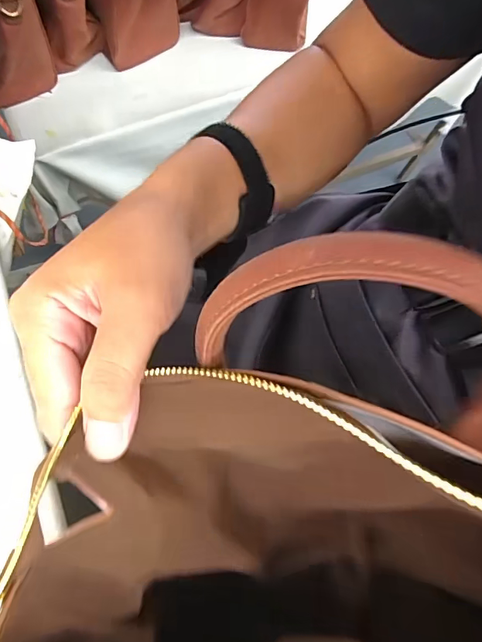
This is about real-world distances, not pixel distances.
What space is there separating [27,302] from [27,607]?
11.9cm

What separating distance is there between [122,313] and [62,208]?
0.66 meters

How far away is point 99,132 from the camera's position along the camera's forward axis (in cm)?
61.5

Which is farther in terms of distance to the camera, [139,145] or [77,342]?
[139,145]

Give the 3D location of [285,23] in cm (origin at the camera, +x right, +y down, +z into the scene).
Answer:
(6.2, -47.1, 67.8)

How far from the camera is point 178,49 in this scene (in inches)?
28.68

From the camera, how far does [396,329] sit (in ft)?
1.01

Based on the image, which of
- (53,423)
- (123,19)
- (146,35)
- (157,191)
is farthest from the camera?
(146,35)

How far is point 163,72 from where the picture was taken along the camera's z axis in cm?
72.1

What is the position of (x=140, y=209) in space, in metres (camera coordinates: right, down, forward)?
(-0.047, -0.051, 0.186)

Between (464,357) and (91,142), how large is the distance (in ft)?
1.86

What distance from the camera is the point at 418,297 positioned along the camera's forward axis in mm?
300

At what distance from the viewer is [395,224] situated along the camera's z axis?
36.1 centimetres

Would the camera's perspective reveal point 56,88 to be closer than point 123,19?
No

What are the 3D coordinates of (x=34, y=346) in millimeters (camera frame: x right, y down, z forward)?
(-84, 10, 157)

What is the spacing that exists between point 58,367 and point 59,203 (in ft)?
2.10

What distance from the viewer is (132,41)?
0.62 metres

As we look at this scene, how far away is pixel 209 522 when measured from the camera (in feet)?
0.62

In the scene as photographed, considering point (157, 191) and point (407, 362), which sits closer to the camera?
point (157, 191)

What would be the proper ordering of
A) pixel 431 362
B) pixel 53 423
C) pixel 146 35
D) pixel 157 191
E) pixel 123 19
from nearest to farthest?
pixel 53 423 < pixel 157 191 < pixel 431 362 < pixel 123 19 < pixel 146 35

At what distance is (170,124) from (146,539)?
0.65m

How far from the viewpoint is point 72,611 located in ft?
0.55
